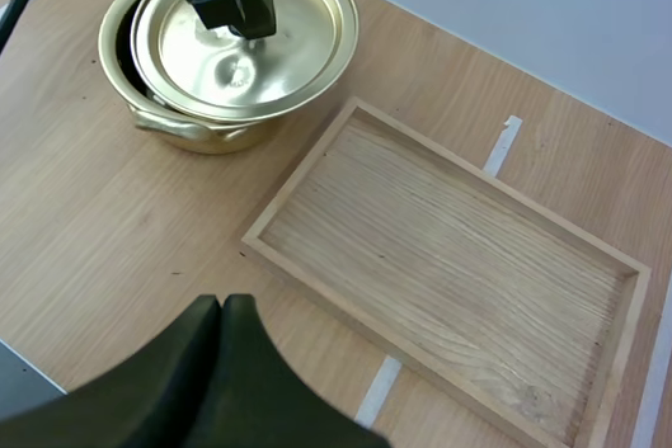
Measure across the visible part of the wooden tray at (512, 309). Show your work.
True size ≈ 26.0 cm
Opposite edges: (303, 162), (621, 381)
Size in pixels = √((621 - 303)² + (381 - 162)²) = 386 px
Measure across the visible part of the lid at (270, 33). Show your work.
True size ≈ 16.5 cm
Opposite edges: (136, 65), (355, 14)
Size in pixels = √((355 - 136)² + (65 - 14)²) = 225 px
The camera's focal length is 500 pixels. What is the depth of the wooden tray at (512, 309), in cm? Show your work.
Depth = focal length · true size / size in pixels = 500 · 26.0 / 386 = 33.7 cm
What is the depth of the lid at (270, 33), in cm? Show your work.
Depth = focal length · true size / size in pixels = 500 · 16.5 / 225 = 36.7 cm
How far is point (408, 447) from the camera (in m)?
0.314
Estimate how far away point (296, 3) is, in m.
0.383
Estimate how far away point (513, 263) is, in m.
0.372
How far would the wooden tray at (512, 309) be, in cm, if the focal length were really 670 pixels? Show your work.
Depth = focal length · true size / size in pixels = 670 · 26.0 / 386 = 45.1 cm
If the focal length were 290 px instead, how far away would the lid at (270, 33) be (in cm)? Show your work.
Depth = focal length · true size / size in pixels = 290 · 16.5 / 225 = 21.3 cm
